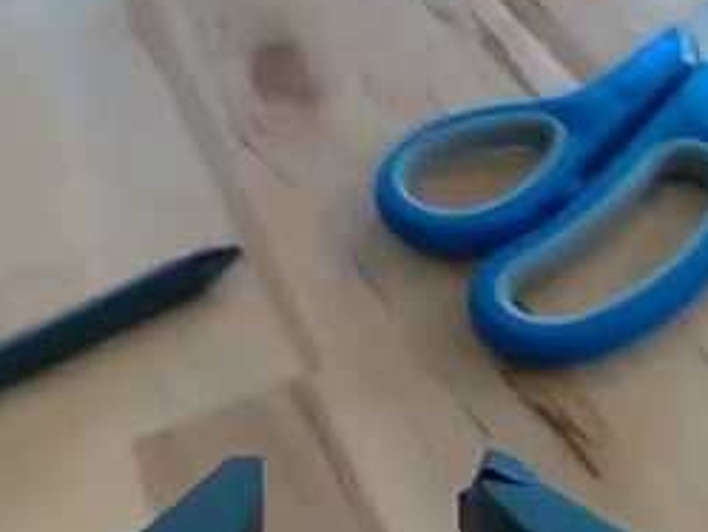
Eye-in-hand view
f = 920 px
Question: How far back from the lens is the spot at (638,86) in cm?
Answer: 22.2

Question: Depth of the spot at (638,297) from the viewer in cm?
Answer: 18.2

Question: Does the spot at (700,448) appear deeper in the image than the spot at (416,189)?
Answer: no

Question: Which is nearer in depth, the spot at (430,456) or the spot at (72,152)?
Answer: spot at (430,456)

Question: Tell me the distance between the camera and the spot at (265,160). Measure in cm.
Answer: 24.0

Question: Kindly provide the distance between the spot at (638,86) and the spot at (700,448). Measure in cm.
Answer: 9.1

